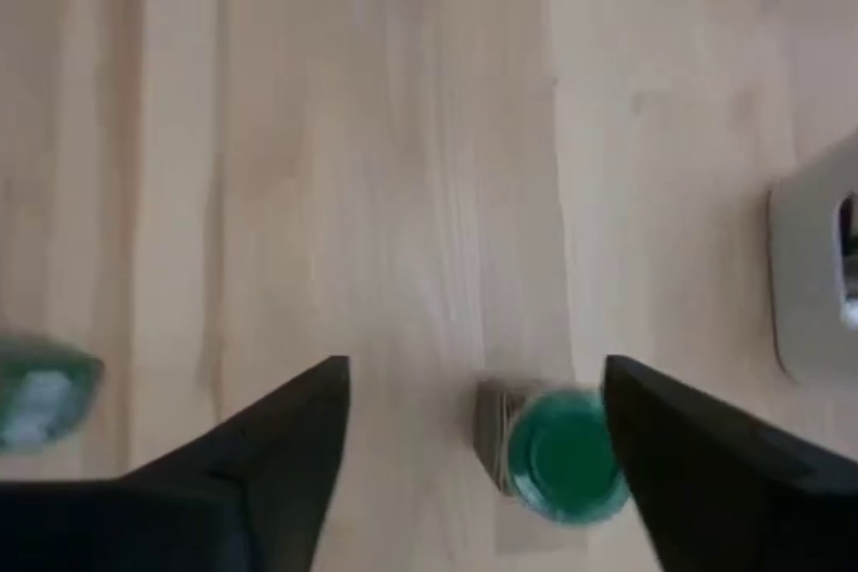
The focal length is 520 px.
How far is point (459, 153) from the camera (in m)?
0.293
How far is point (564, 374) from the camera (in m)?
0.278
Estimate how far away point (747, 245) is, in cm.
29.1
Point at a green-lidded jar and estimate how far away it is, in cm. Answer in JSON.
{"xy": [542, 439], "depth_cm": 16.9}
